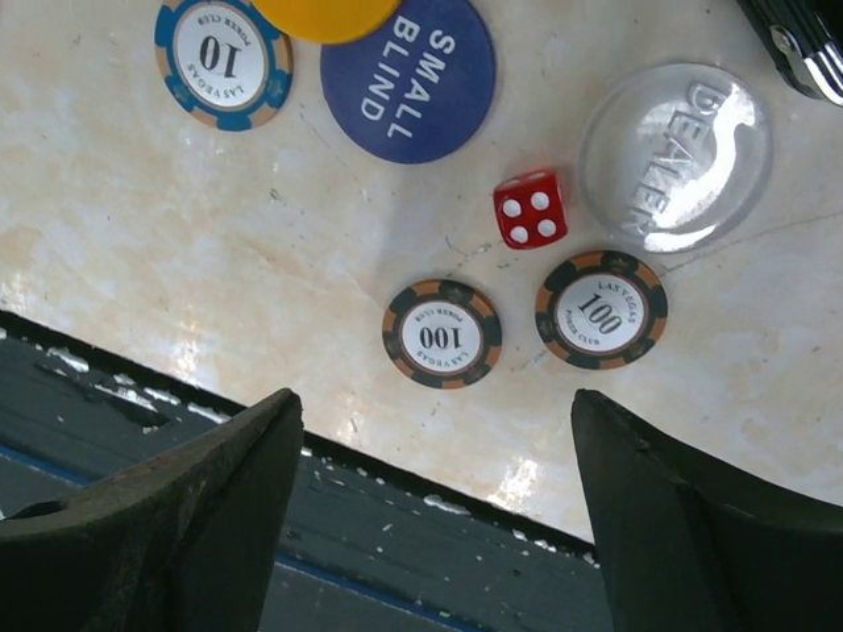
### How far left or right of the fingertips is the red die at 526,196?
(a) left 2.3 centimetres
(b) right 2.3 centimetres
(b)

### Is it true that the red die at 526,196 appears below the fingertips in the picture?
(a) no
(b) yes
(a)

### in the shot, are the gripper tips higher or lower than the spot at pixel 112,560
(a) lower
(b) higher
(b)

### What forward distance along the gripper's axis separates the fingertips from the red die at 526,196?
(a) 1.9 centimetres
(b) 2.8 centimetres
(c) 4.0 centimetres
(c)

